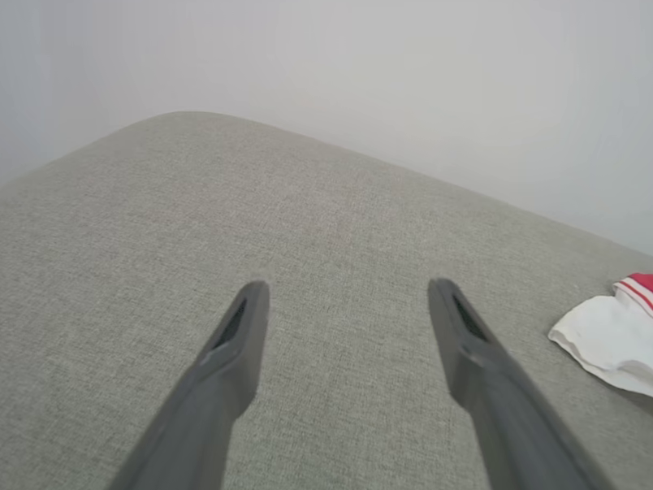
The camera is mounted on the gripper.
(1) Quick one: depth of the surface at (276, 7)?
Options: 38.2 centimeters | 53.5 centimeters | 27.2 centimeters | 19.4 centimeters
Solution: 53.5 centimeters
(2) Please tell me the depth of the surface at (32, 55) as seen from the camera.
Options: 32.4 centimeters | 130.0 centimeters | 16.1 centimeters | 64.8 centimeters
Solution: 64.8 centimeters
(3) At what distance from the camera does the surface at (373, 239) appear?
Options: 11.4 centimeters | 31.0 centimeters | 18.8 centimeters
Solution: 31.0 centimeters
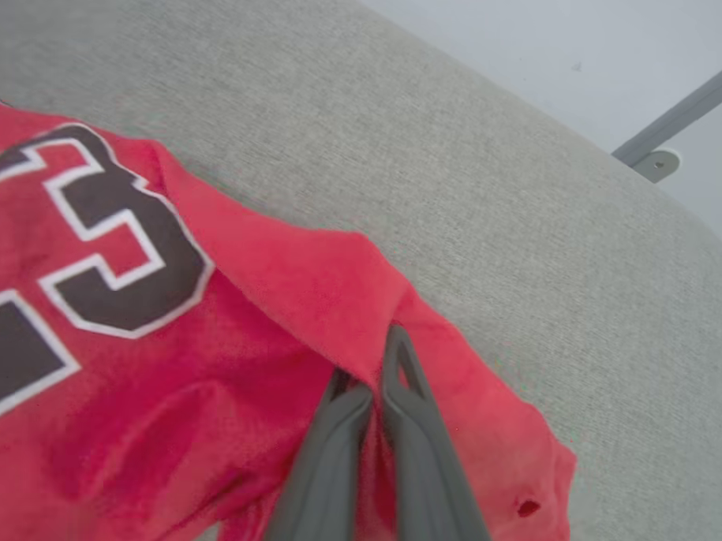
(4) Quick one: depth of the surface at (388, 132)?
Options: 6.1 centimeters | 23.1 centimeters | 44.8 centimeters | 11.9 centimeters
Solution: 23.1 centimeters
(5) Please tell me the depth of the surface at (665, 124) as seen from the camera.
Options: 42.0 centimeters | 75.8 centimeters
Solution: 42.0 centimeters
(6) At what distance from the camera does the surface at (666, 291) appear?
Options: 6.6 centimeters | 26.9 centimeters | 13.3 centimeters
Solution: 26.9 centimeters
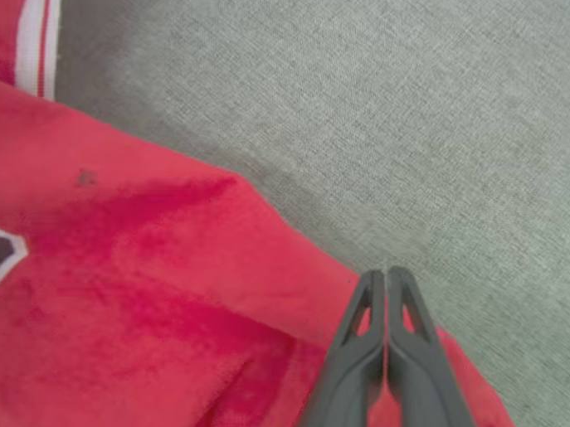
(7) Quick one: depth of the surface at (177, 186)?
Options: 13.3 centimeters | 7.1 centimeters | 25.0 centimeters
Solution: 13.3 centimeters
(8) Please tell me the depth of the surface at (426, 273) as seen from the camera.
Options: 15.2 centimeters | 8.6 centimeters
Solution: 15.2 centimeters
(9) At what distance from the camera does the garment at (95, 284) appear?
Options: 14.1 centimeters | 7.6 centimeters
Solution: 14.1 centimeters
